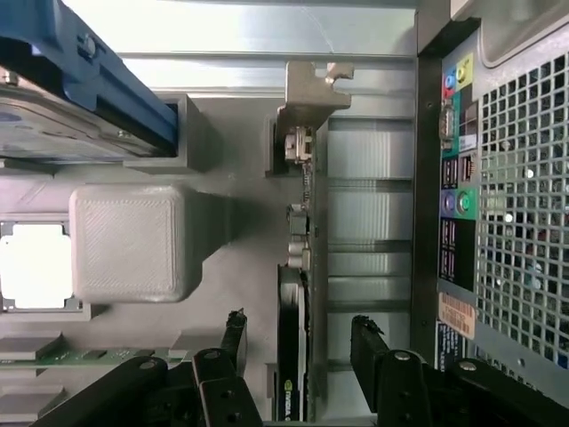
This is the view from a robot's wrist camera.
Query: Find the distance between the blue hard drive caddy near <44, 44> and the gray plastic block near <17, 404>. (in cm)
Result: about 22.7 centimeters
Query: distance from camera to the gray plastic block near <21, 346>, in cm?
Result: about 20.5 centimeters
